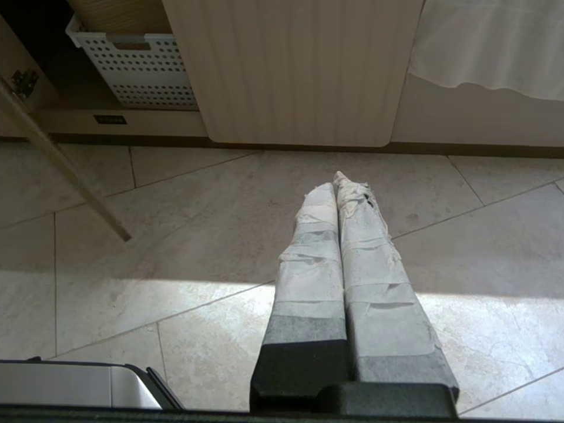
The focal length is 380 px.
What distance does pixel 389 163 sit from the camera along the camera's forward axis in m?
0.90

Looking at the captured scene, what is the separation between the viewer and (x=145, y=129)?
0.93 meters

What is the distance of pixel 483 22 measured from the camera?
596 millimetres

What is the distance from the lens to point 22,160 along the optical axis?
997 mm

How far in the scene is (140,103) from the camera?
0.94 metres

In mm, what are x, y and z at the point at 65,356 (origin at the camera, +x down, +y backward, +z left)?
(270, -722, 400)

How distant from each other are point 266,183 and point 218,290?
0.27 metres

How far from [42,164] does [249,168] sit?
1.738 feet

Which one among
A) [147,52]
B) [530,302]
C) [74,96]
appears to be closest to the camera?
[530,302]

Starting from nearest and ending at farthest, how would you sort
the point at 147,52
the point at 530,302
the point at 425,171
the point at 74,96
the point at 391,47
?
the point at 391,47
the point at 530,302
the point at 147,52
the point at 425,171
the point at 74,96

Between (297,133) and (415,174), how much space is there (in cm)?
29.0

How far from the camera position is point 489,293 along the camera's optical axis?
0.71m

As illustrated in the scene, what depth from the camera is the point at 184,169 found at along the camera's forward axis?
93.9 centimetres

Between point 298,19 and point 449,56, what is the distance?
270 millimetres

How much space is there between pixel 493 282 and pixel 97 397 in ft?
2.26

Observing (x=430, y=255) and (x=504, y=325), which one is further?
(x=430, y=255)

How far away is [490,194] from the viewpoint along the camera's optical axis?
825mm

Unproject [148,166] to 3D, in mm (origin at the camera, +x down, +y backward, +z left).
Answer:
(-110, -955, 326)

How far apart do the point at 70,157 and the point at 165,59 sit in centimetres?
39.5

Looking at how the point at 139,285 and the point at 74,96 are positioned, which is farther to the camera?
the point at 74,96

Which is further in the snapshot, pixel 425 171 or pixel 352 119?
pixel 425 171

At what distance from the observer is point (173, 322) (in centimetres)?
73.8

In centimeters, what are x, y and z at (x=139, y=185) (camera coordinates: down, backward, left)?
(-6.2, -92.5, 33.8)
